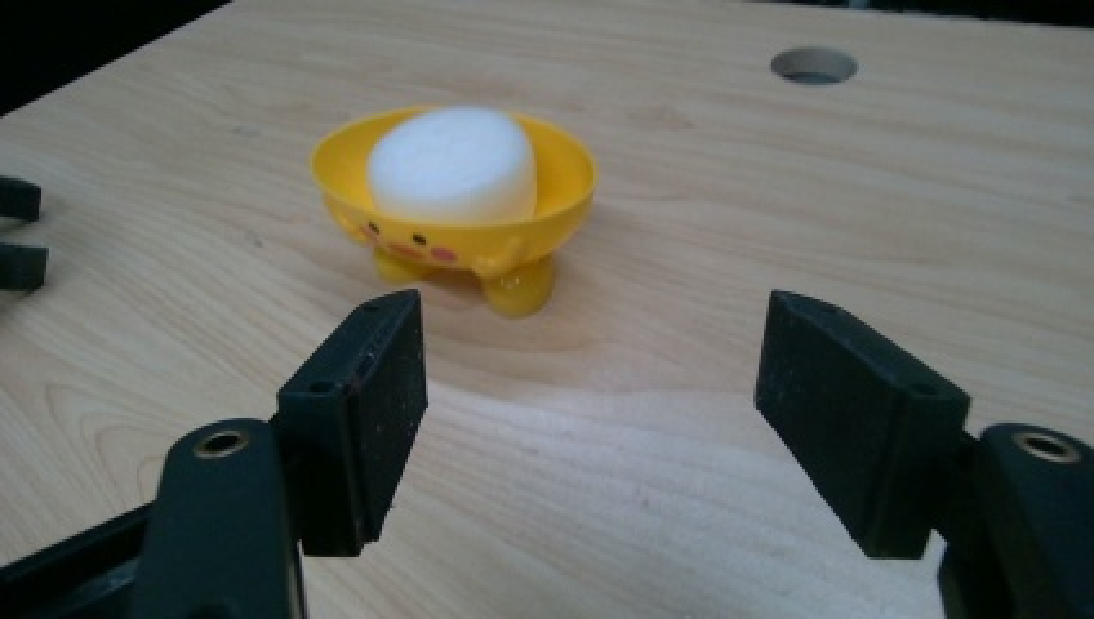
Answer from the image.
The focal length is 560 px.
Input: the depth at the white ball in millimetres? Reply in plain English.
Output: The camera depth at the white ball is 206 mm.
Input: How far do you reckon the white ball at (x=450, y=161) is from the shallow yellow dish at (x=496, y=251) in millimetres? Reply in plain English.
Output: As the crow flies, the white ball at (x=450, y=161) to the shallow yellow dish at (x=496, y=251) is 38 mm.
Input: How far should the jaws open to grab the white ball in millimetres? Reply in plain English.
Output: Side to side, the width of the white ball is about 63 mm.
Input: What distance separates the shallow yellow dish from the camera in millimetres? Reply in plain English.
Output: The distance from the camera to the shallow yellow dish is 202 mm.
